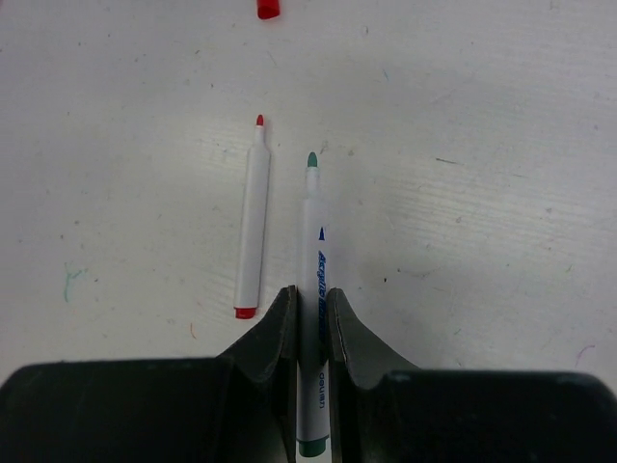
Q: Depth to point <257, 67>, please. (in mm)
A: Depth: 216 millimeters.
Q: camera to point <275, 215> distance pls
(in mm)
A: Approximately 210 millimeters.
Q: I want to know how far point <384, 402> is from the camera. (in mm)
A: I'd say 41 millimeters.
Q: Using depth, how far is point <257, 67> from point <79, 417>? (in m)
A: The distance is about 0.217 meters.
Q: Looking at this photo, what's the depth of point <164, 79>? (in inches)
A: Close to 9.2 inches.
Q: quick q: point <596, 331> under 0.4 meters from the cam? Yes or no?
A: yes
